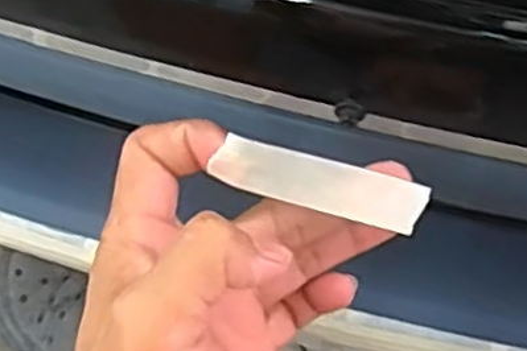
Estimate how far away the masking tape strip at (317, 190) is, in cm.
29.1
